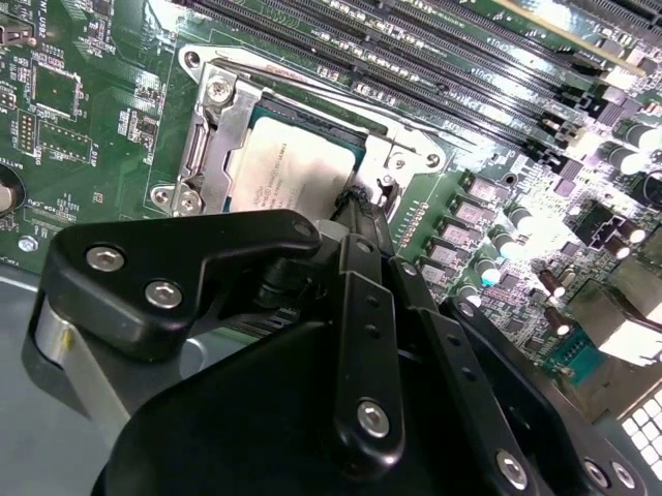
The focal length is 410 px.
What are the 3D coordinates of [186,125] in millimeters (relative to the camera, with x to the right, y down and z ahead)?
(-55, -46, 156)

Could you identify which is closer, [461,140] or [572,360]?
[461,140]

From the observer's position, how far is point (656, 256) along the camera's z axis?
0.544 ft

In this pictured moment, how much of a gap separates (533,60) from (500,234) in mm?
68

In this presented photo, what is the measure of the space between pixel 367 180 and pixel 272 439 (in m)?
0.111

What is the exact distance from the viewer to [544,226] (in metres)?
0.172

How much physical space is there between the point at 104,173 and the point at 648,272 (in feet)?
0.737

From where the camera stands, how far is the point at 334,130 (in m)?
0.151

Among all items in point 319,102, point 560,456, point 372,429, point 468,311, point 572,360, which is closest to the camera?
point 372,429

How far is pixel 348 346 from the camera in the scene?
7.7cm

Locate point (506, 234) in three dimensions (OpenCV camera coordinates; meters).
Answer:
(0.074, -0.004, 0.171)

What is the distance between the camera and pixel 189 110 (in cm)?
15.3

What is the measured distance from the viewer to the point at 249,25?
0.137 meters

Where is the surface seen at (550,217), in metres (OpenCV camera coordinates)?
(0.092, -0.011, 0.169)

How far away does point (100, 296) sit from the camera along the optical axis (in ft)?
0.224

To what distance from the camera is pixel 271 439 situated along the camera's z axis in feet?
0.205

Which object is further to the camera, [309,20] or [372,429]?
[309,20]

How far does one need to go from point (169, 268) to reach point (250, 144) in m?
0.083

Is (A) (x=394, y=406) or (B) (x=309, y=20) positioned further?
(B) (x=309, y=20)

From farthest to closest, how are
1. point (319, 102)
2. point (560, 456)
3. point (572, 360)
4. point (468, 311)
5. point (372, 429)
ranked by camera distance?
point (572, 360)
point (319, 102)
point (468, 311)
point (560, 456)
point (372, 429)

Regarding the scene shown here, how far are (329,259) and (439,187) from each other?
0.070 metres

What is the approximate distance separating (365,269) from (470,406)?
0.045 meters

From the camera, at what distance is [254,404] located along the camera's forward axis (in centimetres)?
6.7
